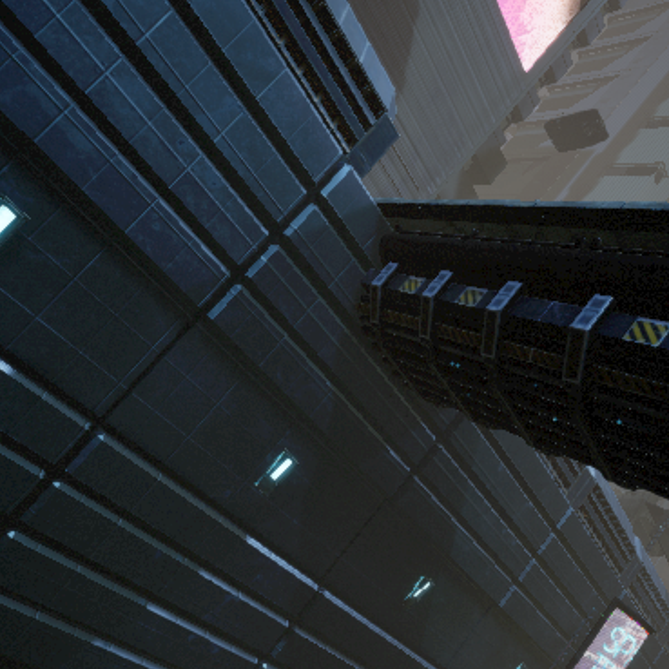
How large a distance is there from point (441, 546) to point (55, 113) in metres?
11.6

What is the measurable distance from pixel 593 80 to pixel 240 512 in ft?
223

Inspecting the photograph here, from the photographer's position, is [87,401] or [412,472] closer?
[87,401]

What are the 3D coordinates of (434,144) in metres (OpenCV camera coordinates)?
(4.14, -7.70, 25.09)

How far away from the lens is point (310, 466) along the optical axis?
11.2 m

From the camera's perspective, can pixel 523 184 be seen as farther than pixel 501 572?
Yes

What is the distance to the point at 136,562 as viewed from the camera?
939 centimetres

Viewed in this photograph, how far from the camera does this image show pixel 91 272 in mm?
8476

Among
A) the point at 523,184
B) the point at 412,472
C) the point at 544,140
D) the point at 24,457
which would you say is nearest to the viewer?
the point at 24,457

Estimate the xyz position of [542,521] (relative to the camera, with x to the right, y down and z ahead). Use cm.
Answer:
(582, 525, 1564)

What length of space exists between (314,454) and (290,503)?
42.4 inches

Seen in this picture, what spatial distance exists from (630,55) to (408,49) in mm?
51297

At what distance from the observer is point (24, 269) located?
801 cm

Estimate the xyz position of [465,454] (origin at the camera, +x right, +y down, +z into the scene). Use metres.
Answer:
(3.06, 2.84, 13.30)

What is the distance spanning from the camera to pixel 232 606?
10603mm

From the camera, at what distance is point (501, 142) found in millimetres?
31179

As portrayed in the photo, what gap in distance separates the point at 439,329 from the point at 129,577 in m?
6.56

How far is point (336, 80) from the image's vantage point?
413 inches

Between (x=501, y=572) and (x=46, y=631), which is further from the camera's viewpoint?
(x=501, y=572)

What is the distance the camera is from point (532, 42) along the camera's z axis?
30.1 metres

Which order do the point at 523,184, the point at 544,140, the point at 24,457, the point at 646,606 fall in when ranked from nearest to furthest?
1. the point at 24,457
2. the point at 646,606
3. the point at 523,184
4. the point at 544,140

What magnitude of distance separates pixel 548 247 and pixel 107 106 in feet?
20.1

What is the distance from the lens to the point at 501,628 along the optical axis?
16.1 meters
